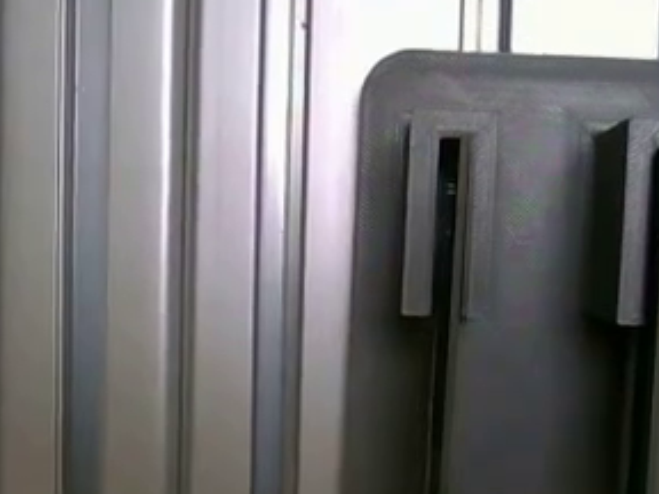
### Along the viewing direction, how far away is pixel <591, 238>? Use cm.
It's about 16.9 cm away.

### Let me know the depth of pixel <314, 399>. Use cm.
18.0 cm or so.

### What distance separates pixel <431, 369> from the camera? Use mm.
It's 173 mm away.

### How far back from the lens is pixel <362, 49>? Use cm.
18.2 cm from the camera.

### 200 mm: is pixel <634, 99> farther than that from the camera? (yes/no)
No

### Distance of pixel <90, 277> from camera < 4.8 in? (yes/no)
No

